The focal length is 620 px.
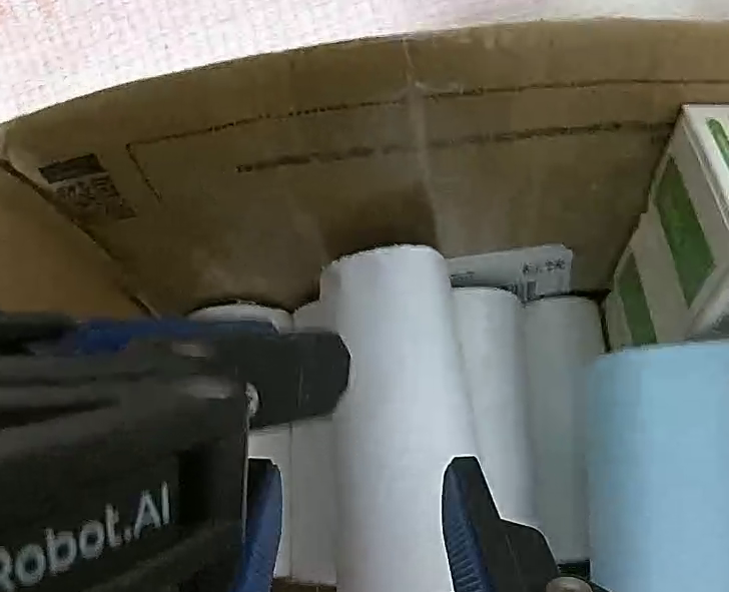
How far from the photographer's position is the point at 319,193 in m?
0.209

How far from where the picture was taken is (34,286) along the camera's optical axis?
0.608 ft

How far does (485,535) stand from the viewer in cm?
8.5

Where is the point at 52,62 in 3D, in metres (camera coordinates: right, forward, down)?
(-0.241, 0.410, -0.183)

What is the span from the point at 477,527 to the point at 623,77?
140mm

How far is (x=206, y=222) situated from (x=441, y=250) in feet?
0.293

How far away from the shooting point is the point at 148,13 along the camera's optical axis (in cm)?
39.1

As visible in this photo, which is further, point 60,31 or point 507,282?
point 60,31

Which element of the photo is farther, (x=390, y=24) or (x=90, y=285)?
(x=390, y=24)

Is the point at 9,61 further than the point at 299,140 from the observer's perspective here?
Yes

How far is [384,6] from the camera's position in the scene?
374mm

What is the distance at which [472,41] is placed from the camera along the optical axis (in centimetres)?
16.0

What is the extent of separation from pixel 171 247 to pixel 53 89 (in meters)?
0.294

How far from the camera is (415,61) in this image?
16.5cm

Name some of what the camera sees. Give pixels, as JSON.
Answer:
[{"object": "white paper rolls", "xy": [394, 419]}]

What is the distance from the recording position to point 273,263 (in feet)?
0.795

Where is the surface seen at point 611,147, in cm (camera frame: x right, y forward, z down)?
(8.2, 18.8, -4.9)

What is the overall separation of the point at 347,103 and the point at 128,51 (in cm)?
30.9
